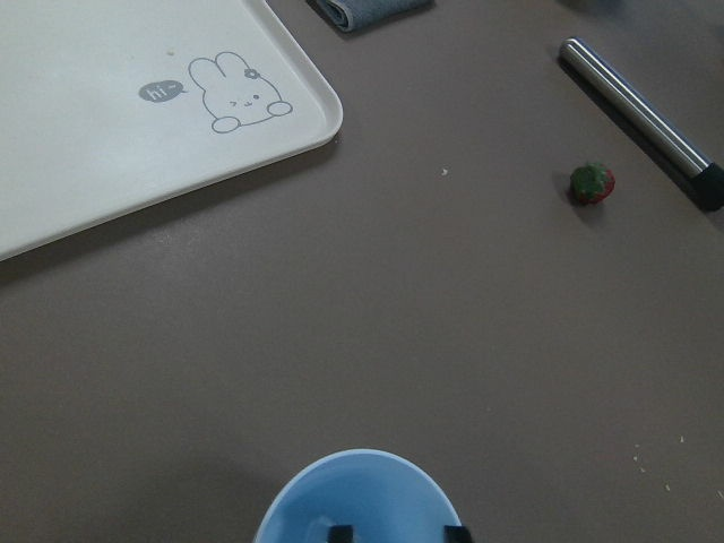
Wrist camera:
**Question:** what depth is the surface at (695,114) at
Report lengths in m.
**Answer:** 0.540 m

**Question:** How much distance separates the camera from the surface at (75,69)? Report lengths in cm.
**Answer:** 32.0 cm

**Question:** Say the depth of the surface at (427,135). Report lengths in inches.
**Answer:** 15.6 in

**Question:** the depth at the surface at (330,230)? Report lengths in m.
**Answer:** 0.329 m

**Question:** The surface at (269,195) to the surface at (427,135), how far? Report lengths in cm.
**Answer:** 13.9 cm

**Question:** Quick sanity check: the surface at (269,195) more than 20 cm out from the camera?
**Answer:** Yep

